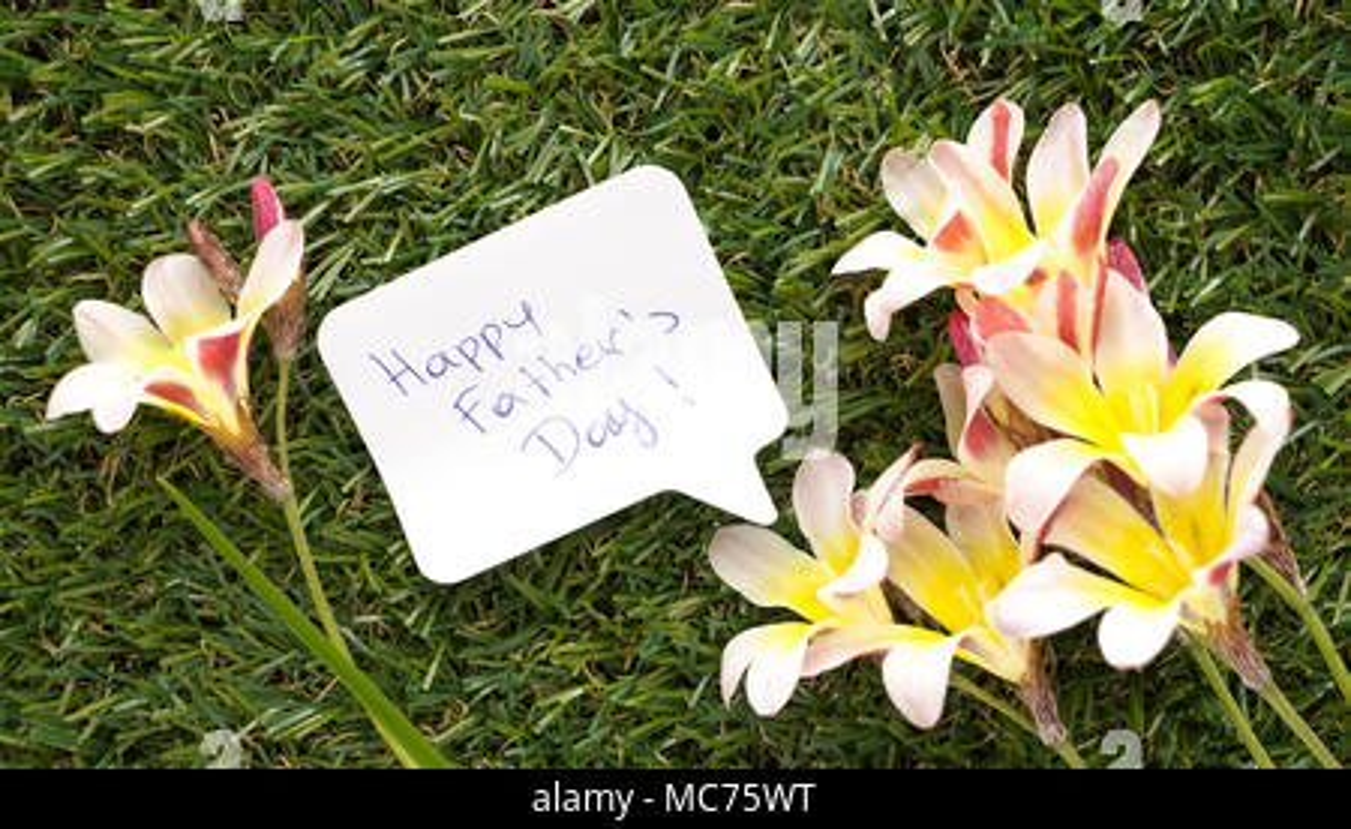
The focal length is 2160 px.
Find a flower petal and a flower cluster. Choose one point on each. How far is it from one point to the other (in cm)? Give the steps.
Flower petal: at (1055, 599), depth: about 41.2 cm
Flower cluster: at (1028, 449), depth: about 42.8 cm
Gap in the image plane: about 2.9 cm
Depth gap = 42.8 - 41.2 = 1.6 cm
Total distance = sqrt(gap in the image plane^2 + depth gap^2) = sqrt(2.9^2 + 1.6^2) = 3.3 cm
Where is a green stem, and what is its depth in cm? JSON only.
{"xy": [304, 548], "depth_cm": 46.6}
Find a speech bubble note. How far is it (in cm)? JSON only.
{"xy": [559, 379], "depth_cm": 47.6}
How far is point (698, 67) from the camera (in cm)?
47.1
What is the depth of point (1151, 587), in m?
0.423
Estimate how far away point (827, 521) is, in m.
0.453
